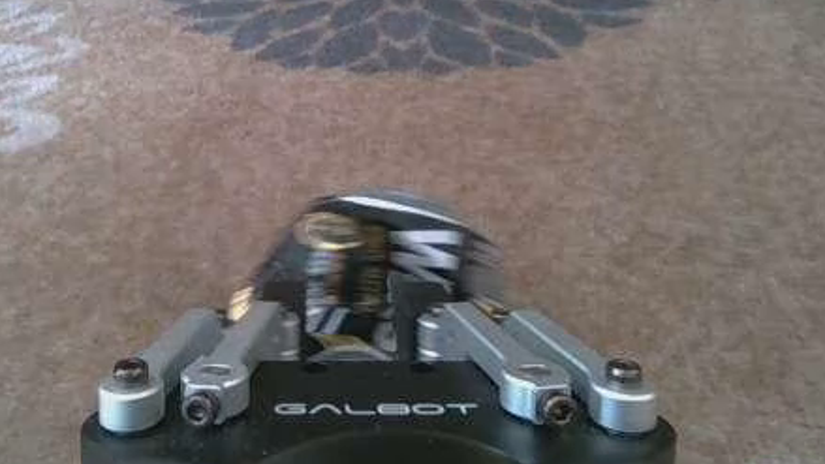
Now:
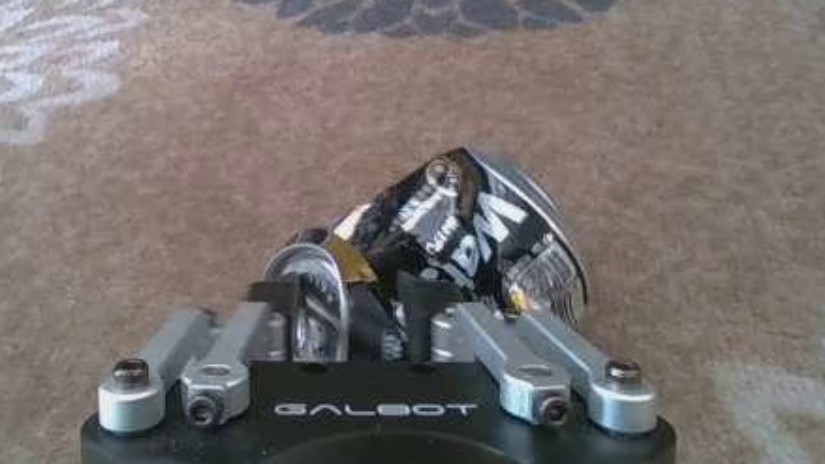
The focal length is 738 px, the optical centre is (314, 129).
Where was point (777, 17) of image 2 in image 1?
[753, 55]
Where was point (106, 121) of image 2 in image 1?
[45, 171]
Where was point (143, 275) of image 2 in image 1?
[97, 366]
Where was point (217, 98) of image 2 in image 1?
[171, 144]
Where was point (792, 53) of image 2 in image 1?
[774, 95]
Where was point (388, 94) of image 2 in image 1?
[360, 141]
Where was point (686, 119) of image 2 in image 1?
[679, 169]
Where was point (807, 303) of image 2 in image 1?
out of view
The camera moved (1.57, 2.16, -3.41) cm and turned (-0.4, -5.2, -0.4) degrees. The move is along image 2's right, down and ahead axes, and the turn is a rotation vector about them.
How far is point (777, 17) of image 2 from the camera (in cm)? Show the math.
In image 1: (753, 55)
Lens distortion: small
With the camera's turn undone = (753, 55) rotated by (0.4, 5.2, 0.4) degrees = (850, 49)
Shift in x = 850 − 777 = 73 px
Pixels from centre = 850 − 314 = 536 px
Depth = (focal length × move right − pixels from centre × move ahead) / shift = (738 × 1.57 − 536 × (-3.41)) / 73 = (1158.66 − (-1827.76)) / 73 = 2986.42 / 73 = 40.9 cm
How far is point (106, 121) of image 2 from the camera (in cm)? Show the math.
In image 1: (45, 171)
Lens distortion: small
With the camera's turn undone = (45, 171) rotated by (0.4, 5.2, 0.4) degrees = (118, 163)
Shift in y = 163 − 121 = 42 px
Pixels from centre = 163 − 129 = 34 px
Depth = (focal length × move down − pixels from centre × move ahead) / shift = (738 × 2.16 − 34 × (-3.41)) / 42 = (1594.08 − (-115.94)) / 42 = 1710.02 / 42 = 40.7 cm
